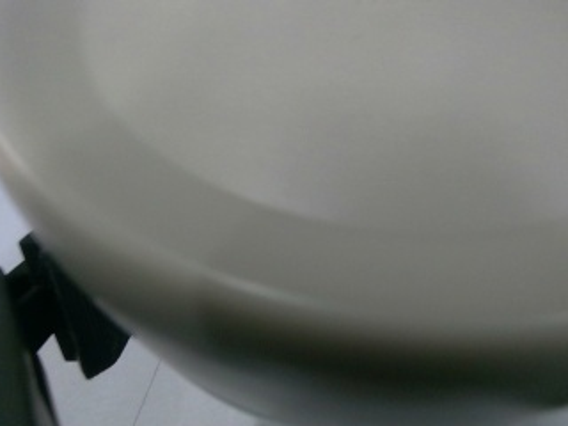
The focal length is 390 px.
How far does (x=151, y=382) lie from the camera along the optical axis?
18.1 cm

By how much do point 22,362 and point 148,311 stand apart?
0.076ft

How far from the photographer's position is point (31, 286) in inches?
3.02

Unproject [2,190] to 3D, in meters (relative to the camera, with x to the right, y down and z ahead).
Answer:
(-0.161, -0.013, 0.236)

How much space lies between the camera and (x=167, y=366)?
0.185 meters

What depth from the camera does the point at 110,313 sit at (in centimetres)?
8.1

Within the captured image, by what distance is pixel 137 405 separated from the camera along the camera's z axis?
177mm

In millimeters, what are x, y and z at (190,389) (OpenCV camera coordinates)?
(-42, 80, 179)

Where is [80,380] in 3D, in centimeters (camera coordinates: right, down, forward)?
(-9.2, 7.6, 18.3)

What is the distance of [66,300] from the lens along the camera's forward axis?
7.4 cm

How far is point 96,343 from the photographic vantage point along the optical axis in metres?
0.078

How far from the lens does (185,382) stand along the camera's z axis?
18.1 centimetres

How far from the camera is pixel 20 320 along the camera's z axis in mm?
67

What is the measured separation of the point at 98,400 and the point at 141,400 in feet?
0.061
